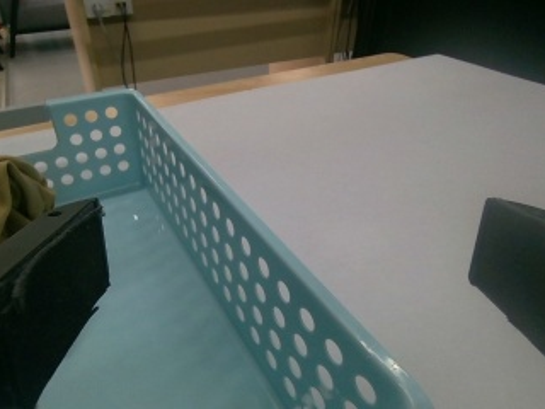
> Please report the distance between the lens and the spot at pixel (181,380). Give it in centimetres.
18.6
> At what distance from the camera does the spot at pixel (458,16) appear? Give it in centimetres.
110.1
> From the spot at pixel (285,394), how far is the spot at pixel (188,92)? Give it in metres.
0.491
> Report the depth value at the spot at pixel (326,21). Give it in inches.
75.6
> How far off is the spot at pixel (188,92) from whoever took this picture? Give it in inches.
22.2
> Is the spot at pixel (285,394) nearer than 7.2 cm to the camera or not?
no
